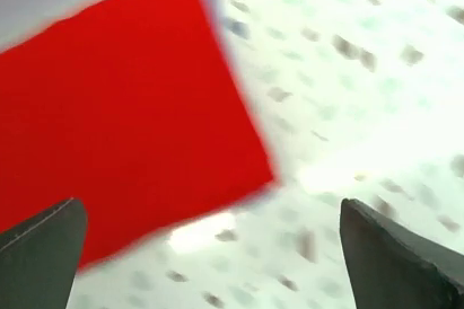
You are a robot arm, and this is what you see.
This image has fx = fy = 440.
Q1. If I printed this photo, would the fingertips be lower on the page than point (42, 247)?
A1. No.

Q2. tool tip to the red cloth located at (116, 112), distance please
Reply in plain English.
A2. The red cloth sits 26.3 cm from the gripper's fingertips.

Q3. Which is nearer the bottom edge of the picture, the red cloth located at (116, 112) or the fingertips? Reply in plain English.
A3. The fingertips are nearer the bottom of the picture than the red cloth located at (116, 112).

